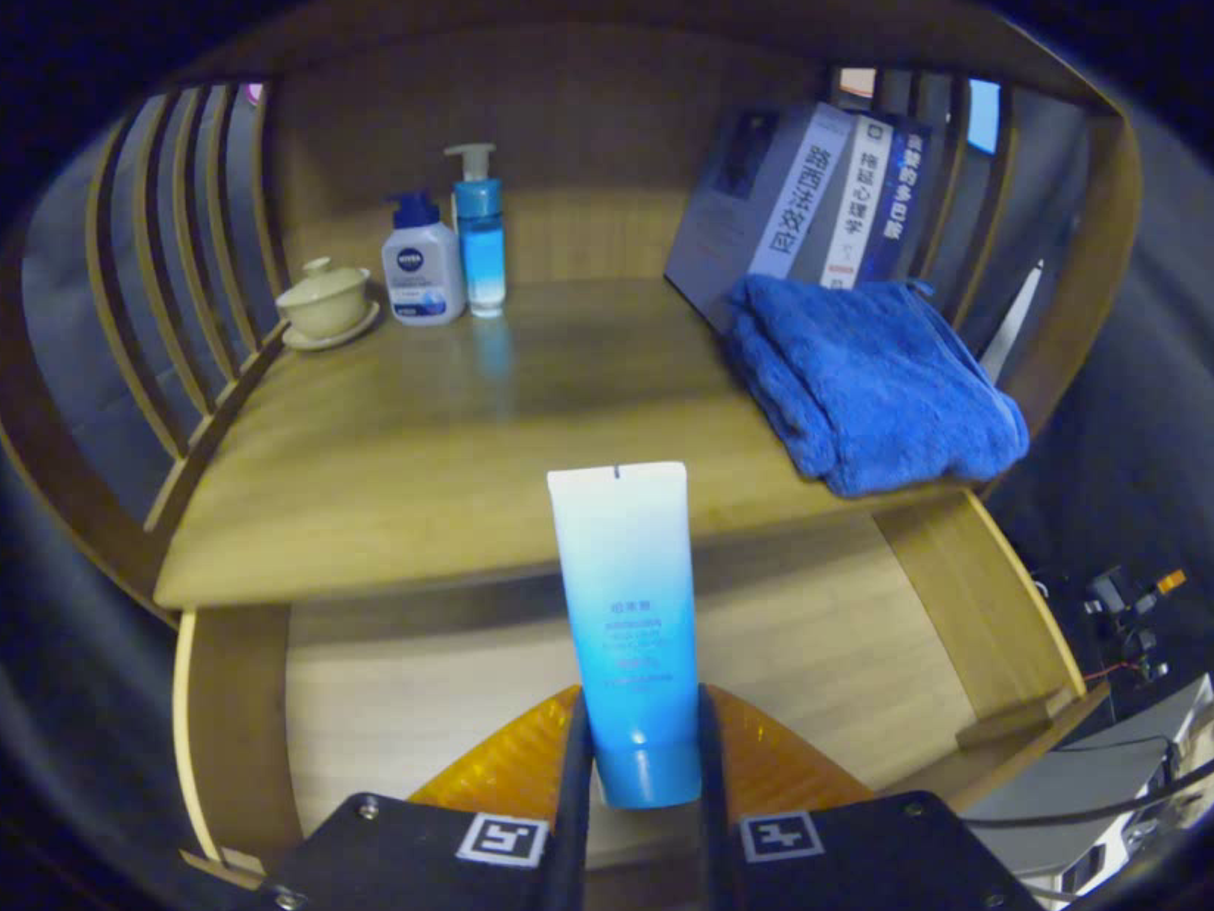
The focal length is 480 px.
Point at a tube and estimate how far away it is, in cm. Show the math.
Position in the image: (620, 506)
Edges: (574, 642), (693, 631)
Apparent size = √((693 - 574)² + (642 - 631)²) = 120 px
Actual size ≈ 3.3 cm
Depth = focal length · actual size / apparent size = 480 · 3.3 / 120 = 13.2 cm
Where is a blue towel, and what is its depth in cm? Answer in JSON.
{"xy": [890, 414], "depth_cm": 23.4}
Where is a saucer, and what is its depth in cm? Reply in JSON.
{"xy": [301, 341], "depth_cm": 31.4}
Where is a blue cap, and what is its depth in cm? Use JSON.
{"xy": [419, 211], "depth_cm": 27.5}
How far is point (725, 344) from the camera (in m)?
0.368
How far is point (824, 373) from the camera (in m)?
0.246
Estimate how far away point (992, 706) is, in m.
0.272
